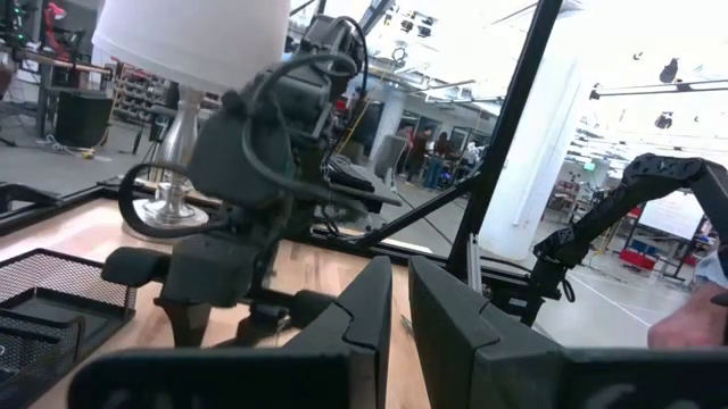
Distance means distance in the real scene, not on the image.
d(point 652,128, point 402,381): 5.29 m
d(point 659,51, point 611,82): 0.50 m
d(point 82,227, point 518,210): 4.21 m
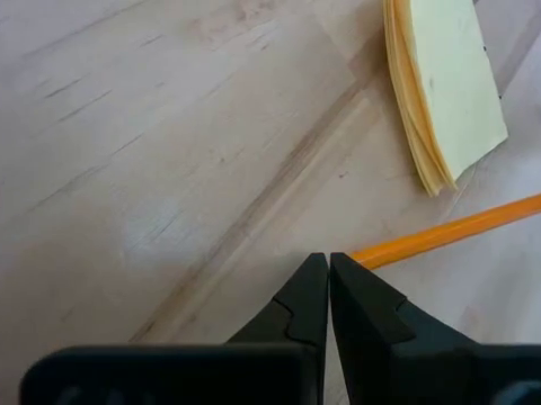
d(point 352,365, point 198,79): 0.08 m
d(point 484,142, point 269,180): 0.11 m
d(point 52,147, point 382,216): 0.09 m
